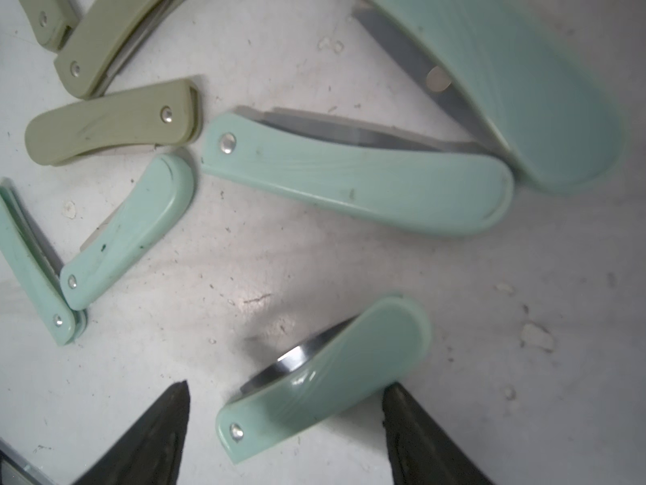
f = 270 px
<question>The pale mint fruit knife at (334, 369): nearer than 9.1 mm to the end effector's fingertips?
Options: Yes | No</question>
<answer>No</answer>
